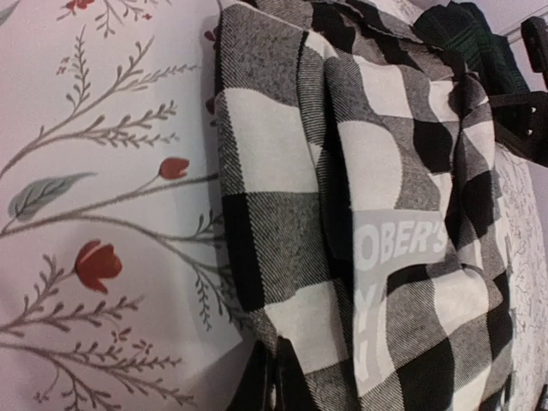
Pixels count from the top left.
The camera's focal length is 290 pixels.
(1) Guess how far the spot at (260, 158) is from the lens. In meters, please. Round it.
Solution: The depth is 0.10 m.
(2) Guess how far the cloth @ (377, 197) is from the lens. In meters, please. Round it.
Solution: The depth is 0.10 m.
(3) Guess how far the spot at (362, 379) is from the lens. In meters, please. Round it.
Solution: The depth is 0.09 m.
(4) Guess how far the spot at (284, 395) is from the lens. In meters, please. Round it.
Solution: The depth is 0.06 m.
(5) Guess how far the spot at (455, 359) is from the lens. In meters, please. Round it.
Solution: The depth is 0.11 m.
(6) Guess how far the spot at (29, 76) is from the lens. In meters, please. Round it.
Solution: The depth is 0.07 m.
